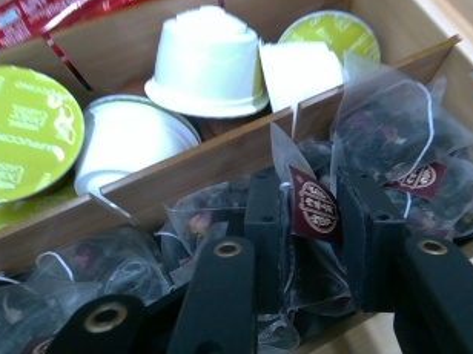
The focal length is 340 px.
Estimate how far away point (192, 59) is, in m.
0.126
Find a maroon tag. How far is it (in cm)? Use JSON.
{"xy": [314, 229], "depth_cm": 8.6}
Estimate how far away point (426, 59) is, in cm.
12.6
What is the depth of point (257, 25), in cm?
16.0
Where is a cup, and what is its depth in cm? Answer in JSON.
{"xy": [205, 83], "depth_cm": 12.6}
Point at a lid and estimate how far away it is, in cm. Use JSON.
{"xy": [19, 123], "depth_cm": 11.6}
